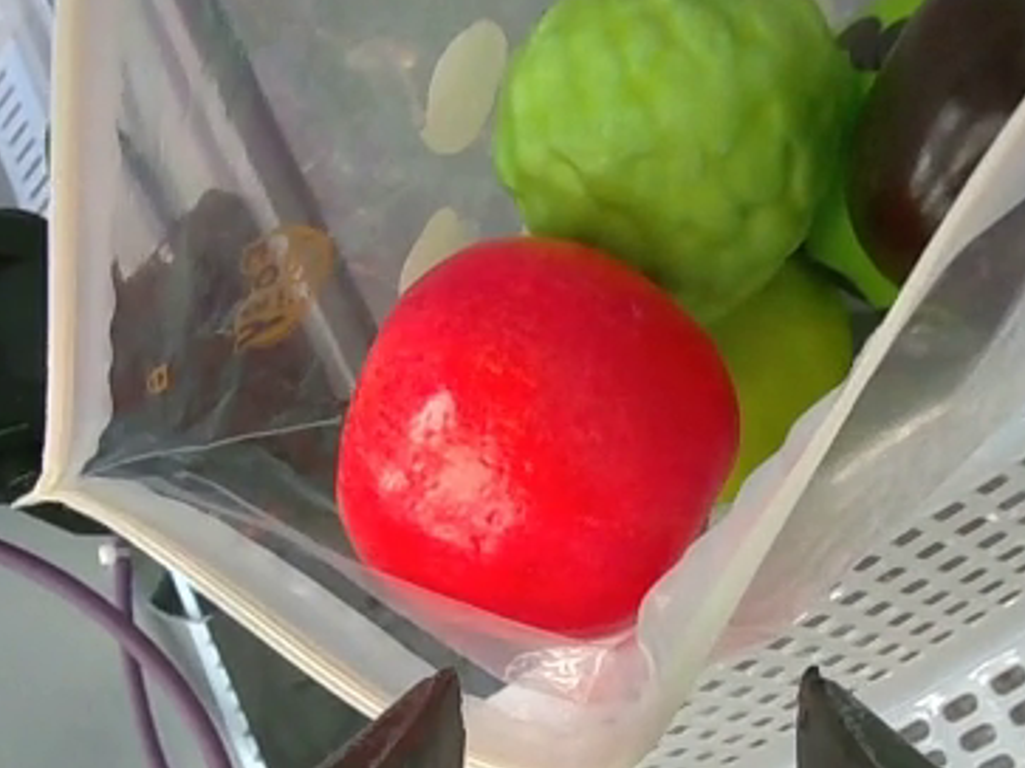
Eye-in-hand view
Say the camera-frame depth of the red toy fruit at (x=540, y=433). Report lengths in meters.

0.180

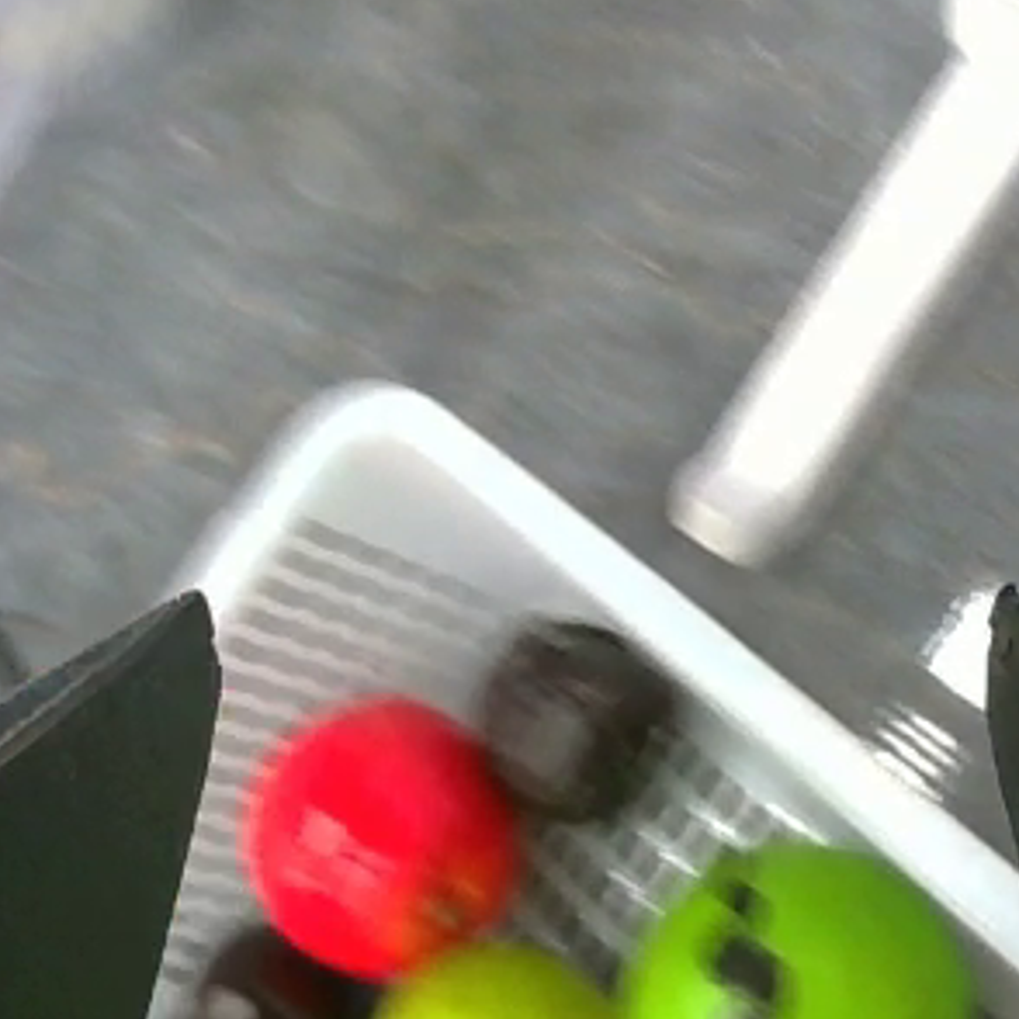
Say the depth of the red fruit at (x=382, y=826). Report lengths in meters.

0.372

